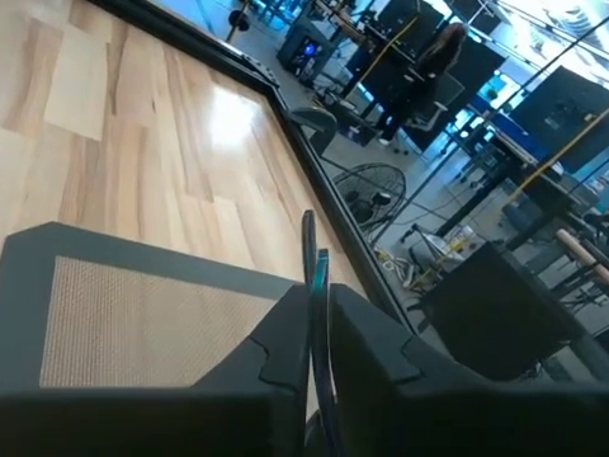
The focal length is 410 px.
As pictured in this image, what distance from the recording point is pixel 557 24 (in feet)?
14.386

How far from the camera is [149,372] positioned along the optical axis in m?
0.200

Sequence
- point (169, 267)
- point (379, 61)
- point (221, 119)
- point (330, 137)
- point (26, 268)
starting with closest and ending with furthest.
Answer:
point (26, 268)
point (169, 267)
point (221, 119)
point (330, 137)
point (379, 61)

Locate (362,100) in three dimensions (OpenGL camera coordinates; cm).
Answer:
(63.6, 142.9, -466.9)

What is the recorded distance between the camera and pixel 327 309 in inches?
3.99

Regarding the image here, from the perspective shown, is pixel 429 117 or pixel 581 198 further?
pixel 429 117

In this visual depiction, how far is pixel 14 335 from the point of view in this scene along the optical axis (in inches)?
6.77

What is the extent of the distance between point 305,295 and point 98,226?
199 mm

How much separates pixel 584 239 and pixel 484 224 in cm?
82.6

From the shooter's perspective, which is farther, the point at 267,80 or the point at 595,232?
the point at 595,232

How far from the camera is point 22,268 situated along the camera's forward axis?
0.196 metres

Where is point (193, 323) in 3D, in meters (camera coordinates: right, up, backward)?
(-0.066, -0.056, -0.241)

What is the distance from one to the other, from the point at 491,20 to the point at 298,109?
5.084m

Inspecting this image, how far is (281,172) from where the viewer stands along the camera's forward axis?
1.598 feet

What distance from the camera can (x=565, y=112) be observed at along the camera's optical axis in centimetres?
246.3

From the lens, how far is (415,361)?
0.216 ft

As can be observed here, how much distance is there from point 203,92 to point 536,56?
505.3 centimetres
